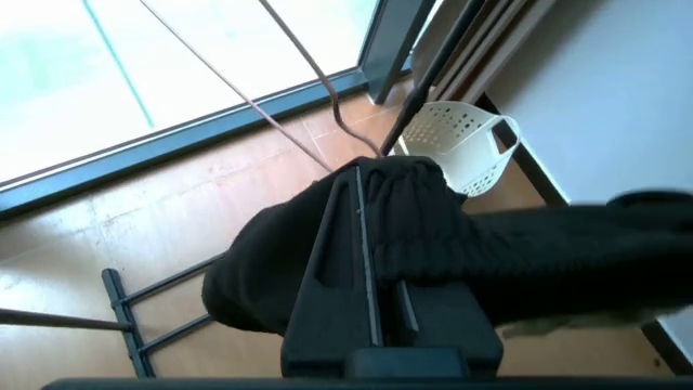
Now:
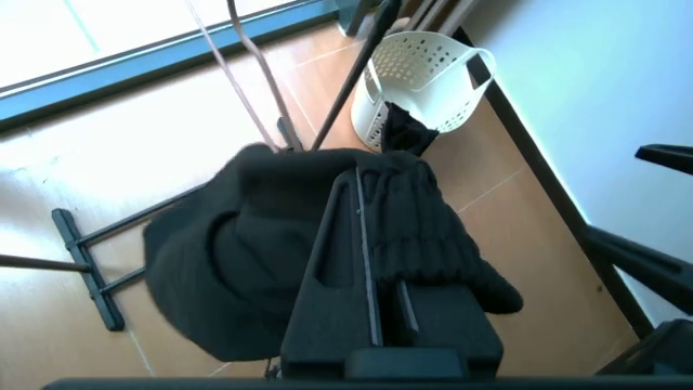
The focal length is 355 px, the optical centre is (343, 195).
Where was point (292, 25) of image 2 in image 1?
[326, 97]
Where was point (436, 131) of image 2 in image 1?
[465, 195]
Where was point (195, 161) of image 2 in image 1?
[233, 224]
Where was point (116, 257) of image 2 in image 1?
[156, 316]
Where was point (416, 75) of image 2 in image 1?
[442, 140]
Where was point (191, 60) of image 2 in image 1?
[233, 130]
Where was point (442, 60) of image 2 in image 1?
[467, 126]
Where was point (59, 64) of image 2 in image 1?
[121, 138]
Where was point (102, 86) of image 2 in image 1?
[155, 156]
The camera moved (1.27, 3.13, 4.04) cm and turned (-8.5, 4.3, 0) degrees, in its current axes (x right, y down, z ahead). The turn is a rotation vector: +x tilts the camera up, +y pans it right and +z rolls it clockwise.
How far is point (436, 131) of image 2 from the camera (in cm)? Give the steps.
Same point in image 1: (465, 195)
Lens distortion: small
Without the rotation = (465, 195) rotated by (8.5, -4.3, 0) degrees = (437, 143)
Parallax in y = 143 − 131 = 12 px
Pixels from centre = 143 − 195 = -52 px
Depth = (focal length × move down − pixels from centre × move ahead) ÷ parallax = (355 × 3.13 − (-52) × 4.04) ÷ 12 = (1111.15 − (-210.08)) ÷ 12 = 1321.23 ÷ 12 = 110.1 cm
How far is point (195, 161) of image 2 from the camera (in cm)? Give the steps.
Same point in image 1: (233, 224)
Lens distortion: small
Without the rotation = (233, 224) rotated by (8.5, -4.3, 0) degrees = (203, 171)
Parallax in y = 171 − 161 = 10 px
Pixels from centre = 171 − 195 = -24 px
Depth = (focal length × move down − pixels from centre × move ahead) ÷ parallax = (355 × 3.13 − (-24) × 4.04) ÷ 10 = (1111.15 − (-96.96)) ÷ 10 = 1208.11 ÷ 10 = 120.8 cm
